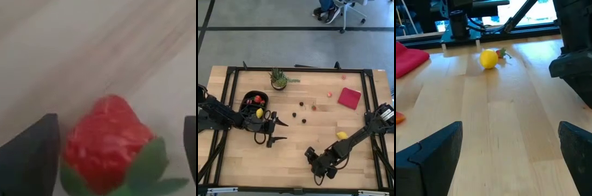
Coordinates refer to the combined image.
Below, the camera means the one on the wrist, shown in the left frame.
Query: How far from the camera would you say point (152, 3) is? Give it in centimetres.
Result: Approximately 11.9 centimetres.
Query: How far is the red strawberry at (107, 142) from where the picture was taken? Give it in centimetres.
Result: Approximately 9.5 centimetres.
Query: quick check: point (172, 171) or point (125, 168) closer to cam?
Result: Point (125, 168).
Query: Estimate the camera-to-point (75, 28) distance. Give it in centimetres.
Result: Approximately 11.1 centimetres.
